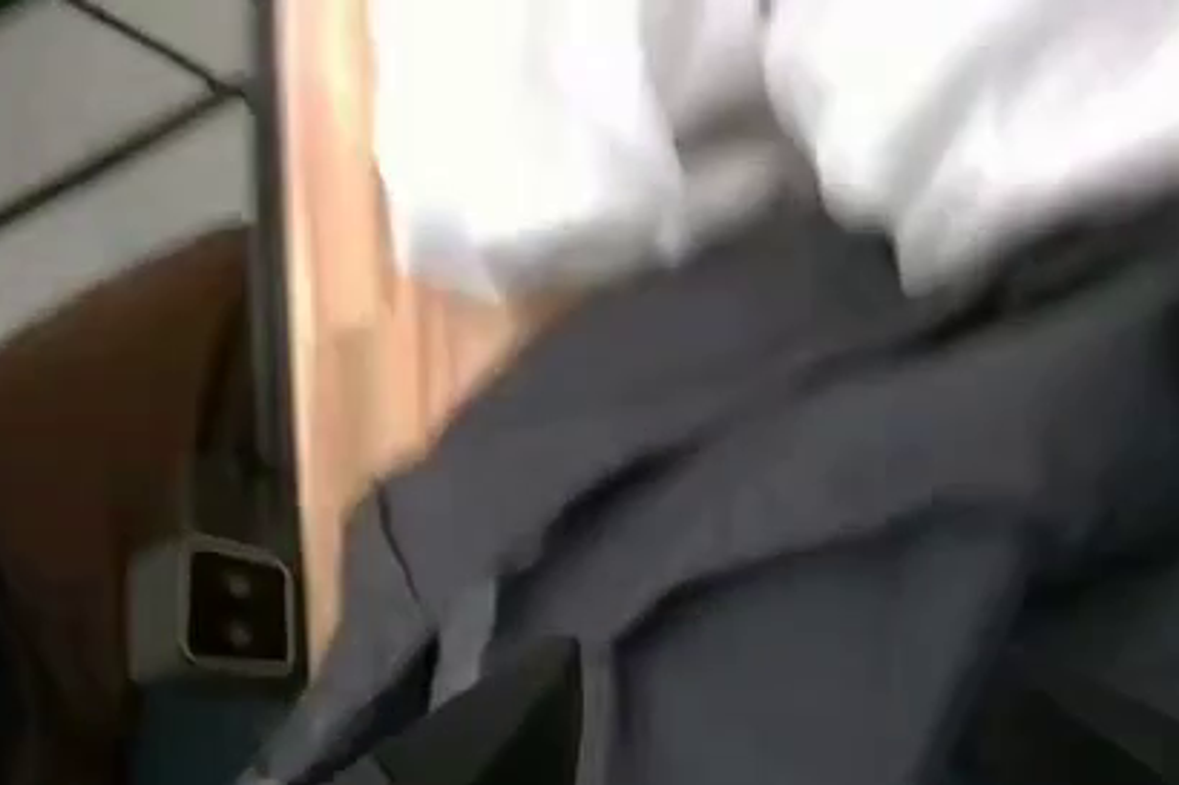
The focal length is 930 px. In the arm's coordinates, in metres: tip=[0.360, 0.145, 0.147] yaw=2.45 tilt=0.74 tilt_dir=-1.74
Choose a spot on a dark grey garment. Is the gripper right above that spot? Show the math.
Dark grey garment: at (875, 547)
Going straight down, the gripper lands at: (901, 708)
Offset right in the picture ≈ -0.004 m
Offset up in the picture ≈ 0.029 m
Picture right, in the arm's axes = (cos(yaw), sin(yaw)) = (cos(2.45), sin(2.45)) = (-0.770, 0.638)
Picture up, in the arm's axes = (-sin(yaw), cos(yaw)) = (-0.638, -0.770)
Move = offset right * picture right + offset up * picture up = -0.004 * (-0.770, 0.638) + 0.029 * (-0.638, -0.770) = (-0.015, -0.025) m
Goal = tip + move = (0.360, 0.145) + (-0.015, -0.025) = (0.345, 0.120) m
Distance to move = sqrt((-0.015)^2 + (-0.025)^2) = 0.029 m
Lined up (within 0.02 m)? 0.029 >= 0.02, so no
